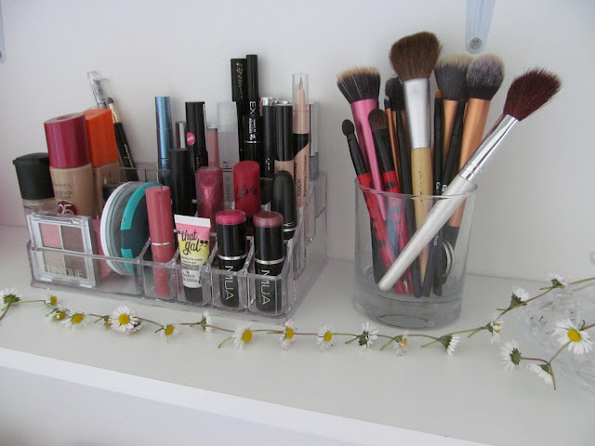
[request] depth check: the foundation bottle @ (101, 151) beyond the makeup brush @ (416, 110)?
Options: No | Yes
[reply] Yes
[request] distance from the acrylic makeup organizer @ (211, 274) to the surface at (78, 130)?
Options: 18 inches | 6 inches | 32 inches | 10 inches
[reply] 6 inches
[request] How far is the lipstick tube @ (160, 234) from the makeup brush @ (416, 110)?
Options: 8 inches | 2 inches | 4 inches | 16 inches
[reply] 8 inches
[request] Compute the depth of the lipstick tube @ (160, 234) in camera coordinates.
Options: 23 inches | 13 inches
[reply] 23 inches
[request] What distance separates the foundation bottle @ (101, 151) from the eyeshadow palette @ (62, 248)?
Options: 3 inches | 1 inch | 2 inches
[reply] 3 inches
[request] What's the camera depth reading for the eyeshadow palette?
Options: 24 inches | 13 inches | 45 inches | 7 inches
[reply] 24 inches
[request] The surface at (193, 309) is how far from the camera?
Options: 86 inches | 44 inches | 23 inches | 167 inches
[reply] 23 inches
